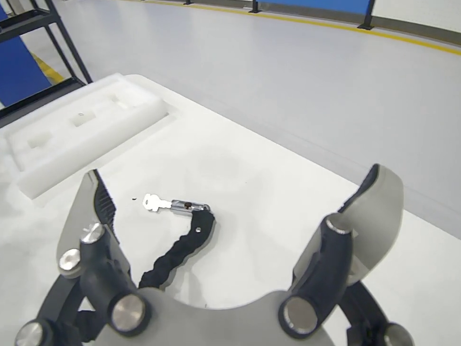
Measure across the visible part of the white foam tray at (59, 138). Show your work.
Actual size ≈ 28.3 cm
Edge pixels: (10, 167), (142, 87)
Size in the image = √((142 - 10)² + (167 - 87)²) = 154 px
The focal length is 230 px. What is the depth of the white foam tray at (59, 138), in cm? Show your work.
Depth = focal length × actual size / size in the image = 230 × 28.3 / 154 = 42.3 cm
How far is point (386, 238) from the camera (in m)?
0.08
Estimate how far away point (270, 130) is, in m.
1.40
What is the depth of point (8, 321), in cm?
25.2
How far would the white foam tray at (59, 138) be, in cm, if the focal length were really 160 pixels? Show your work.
Depth = focal length × actual size / size in the image = 160 × 28.3 / 154 = 29.4 cm
